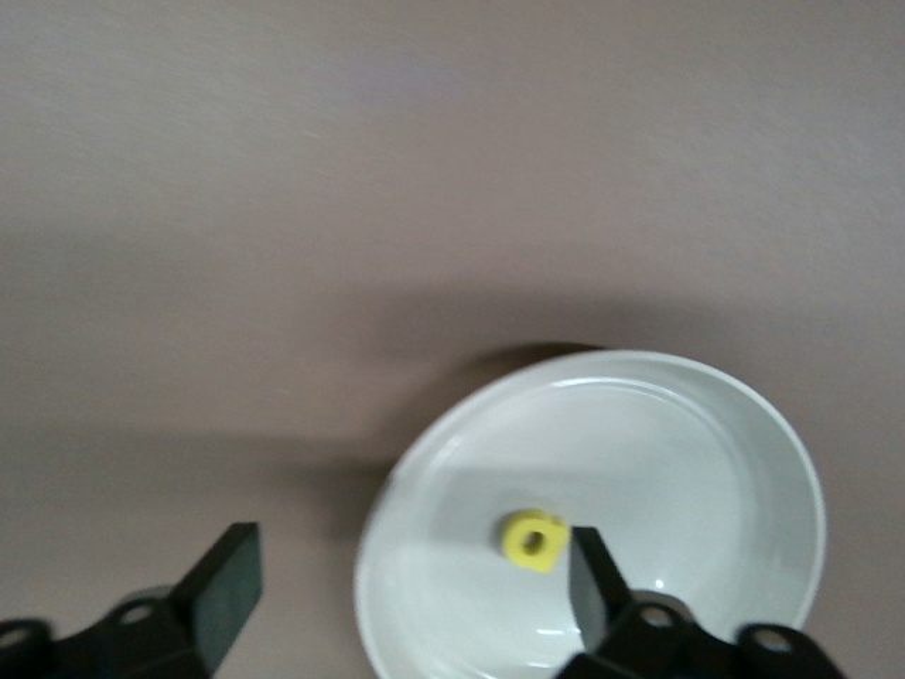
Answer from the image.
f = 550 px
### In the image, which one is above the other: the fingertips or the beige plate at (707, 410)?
the beige plate at (707, 410)

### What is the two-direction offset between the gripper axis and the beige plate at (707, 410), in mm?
117 millimeters right, 23 millimeters up

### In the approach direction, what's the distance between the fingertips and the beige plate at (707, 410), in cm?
6.6 centimeters

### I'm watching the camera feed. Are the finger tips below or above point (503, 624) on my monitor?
above

